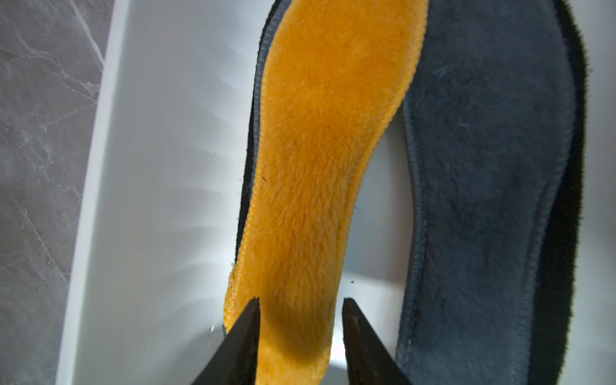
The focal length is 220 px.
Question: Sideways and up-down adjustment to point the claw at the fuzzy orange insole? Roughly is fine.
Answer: 2 centimeters right, 10 centimeters up

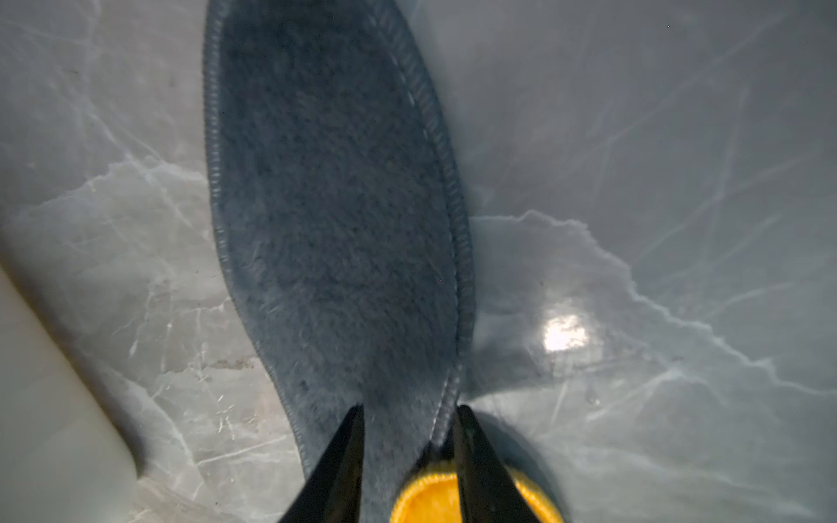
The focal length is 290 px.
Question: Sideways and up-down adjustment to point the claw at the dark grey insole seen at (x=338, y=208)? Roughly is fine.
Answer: 2 centimeters left, 6 centimeters up

